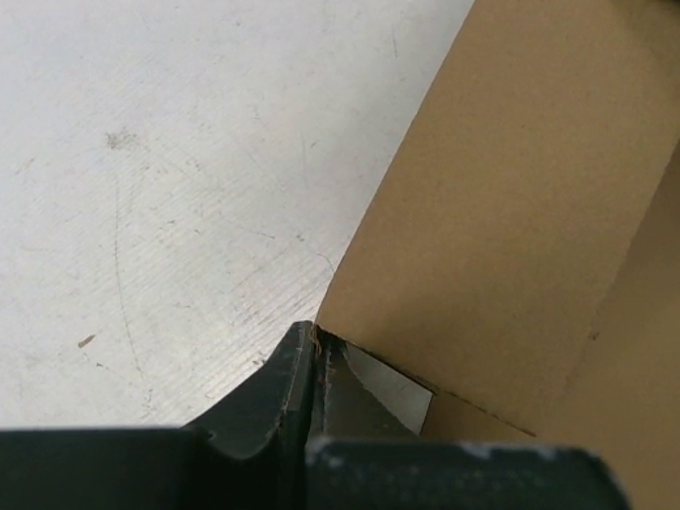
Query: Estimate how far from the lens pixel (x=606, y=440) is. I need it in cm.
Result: 28.3cm
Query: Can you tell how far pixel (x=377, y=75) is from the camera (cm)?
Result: 32.3cm
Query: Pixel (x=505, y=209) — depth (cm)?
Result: 14.1cm
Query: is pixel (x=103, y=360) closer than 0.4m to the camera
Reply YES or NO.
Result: YES
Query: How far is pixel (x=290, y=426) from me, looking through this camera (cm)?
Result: 7.8cm
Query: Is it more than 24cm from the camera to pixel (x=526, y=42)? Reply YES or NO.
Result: NO
